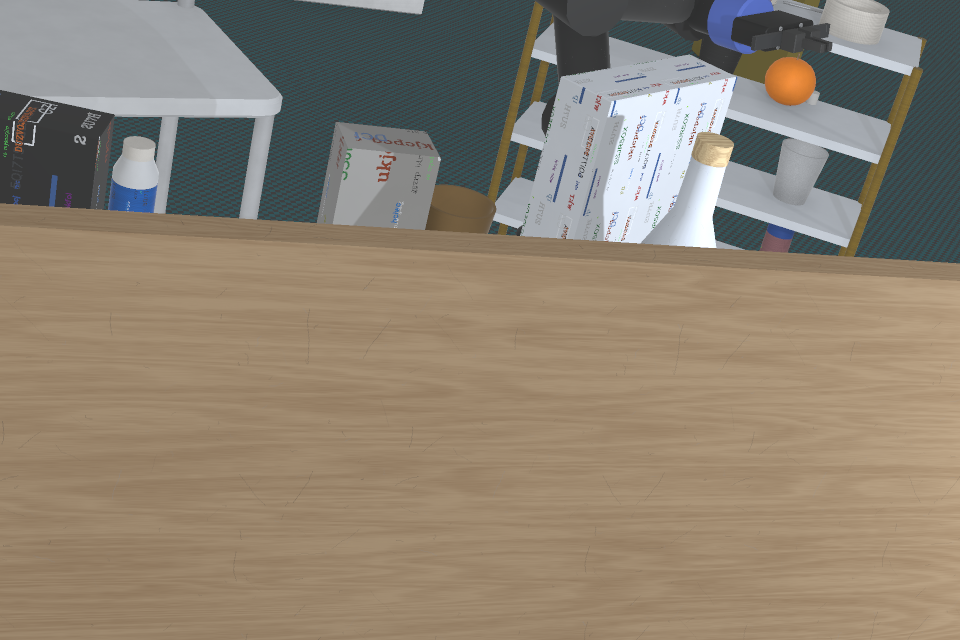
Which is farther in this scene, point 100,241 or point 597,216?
point 597,216

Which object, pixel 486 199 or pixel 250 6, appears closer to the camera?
pixel 486 199

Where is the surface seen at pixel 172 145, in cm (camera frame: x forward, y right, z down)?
(277.7, -54.2, -30.7)

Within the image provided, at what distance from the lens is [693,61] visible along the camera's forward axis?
143.4 cm

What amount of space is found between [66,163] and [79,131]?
0.03 m

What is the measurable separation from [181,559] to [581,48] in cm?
89.8

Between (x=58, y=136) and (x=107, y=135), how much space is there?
0.170ft

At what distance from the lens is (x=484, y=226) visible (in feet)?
4.92

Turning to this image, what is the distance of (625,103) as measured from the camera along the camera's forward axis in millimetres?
1304

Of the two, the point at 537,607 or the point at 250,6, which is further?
the point at 250,6

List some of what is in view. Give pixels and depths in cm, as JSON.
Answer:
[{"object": "bottle", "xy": [135, 177], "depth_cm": 149.6}]

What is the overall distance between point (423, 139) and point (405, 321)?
777 mm

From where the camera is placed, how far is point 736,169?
2.60 metres

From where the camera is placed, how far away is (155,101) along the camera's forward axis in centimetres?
228.5

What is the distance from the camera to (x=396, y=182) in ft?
4.74

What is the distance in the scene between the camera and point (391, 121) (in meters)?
3.67

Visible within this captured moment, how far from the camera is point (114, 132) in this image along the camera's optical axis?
3.27m

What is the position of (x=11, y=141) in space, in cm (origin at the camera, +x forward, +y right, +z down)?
(135.9, -40.4, -15.4)
